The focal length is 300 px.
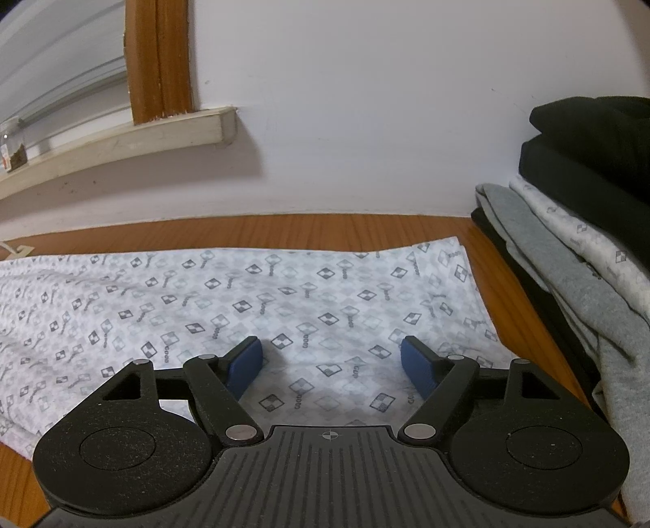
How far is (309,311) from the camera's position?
0.584 feet

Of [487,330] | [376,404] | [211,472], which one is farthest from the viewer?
[487,330]

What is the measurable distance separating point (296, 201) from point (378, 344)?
18.5 cm

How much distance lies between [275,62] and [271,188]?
122mm

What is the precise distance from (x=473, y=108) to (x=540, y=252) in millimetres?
149

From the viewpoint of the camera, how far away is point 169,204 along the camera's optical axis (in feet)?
0.95

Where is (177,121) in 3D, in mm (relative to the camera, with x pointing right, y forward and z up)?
(-127, 207, 124)

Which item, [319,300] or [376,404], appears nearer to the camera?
[376,404]

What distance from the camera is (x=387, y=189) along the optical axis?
29.1 cm

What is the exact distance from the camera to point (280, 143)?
0.26 metres

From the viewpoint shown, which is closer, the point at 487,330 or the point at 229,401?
the point at 229,401

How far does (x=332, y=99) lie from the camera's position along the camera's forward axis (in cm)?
23.9

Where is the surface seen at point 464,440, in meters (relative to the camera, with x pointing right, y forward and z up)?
(0.027, 0.052, -0.034)

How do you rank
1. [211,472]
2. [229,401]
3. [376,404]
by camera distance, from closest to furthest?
1. [211,472]
2. [229,401]
3. [376,404]

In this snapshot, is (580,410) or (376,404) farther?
(376,404)

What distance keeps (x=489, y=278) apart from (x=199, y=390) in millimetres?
219

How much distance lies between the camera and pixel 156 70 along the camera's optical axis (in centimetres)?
19.5

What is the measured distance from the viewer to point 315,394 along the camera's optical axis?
13.7 centimetres

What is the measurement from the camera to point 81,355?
145 mm

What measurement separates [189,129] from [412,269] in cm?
20.7

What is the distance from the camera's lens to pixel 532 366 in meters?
0.08

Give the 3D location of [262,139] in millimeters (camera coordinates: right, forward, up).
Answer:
(-64, 258, 122)

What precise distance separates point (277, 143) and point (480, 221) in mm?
210
